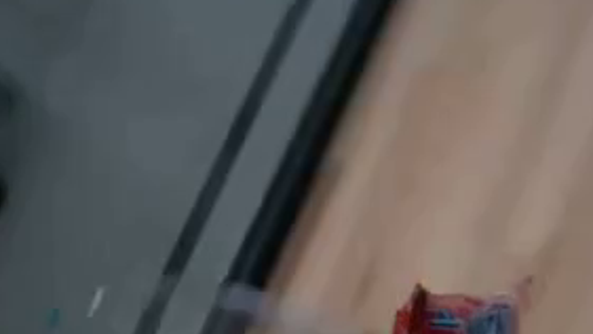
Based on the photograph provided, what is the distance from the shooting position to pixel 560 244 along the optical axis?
12.82 inches

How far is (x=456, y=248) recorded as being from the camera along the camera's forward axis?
1.171ft

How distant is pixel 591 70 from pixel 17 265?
6.911ft

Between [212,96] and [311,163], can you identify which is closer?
[311,163]

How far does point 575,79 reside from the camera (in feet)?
1.20

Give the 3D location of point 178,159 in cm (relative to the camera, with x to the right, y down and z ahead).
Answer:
(-32.7, -1.5, 194.7)

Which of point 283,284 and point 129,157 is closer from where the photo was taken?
point 283,284

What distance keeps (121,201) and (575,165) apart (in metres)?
1.79

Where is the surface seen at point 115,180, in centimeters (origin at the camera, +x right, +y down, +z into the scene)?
(-53.6, 4.6, 207.2)

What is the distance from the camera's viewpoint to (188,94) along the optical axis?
2.06 m

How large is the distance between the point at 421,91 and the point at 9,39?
2818 millimetres

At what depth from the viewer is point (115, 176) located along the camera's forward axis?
208.3cm

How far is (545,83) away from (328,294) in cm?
16.8

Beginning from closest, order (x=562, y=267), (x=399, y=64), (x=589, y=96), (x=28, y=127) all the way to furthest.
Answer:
1. (x=562, y=267)
2. (x=589, y=96)
3. (x=399, y=64)
4. (x=28, y=127)

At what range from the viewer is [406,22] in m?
0.46

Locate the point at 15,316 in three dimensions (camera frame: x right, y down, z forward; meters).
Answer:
(-0.840, 0.449, 2.050)

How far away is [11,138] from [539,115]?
2.47 metres

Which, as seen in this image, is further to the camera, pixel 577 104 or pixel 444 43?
pixel 444 43

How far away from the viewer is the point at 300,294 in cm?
40.1

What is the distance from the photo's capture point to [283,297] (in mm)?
407

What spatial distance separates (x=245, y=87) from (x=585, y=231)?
163.8 cm

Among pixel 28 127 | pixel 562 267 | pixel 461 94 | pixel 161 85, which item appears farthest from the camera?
pixel 28 127

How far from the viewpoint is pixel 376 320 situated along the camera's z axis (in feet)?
1.19
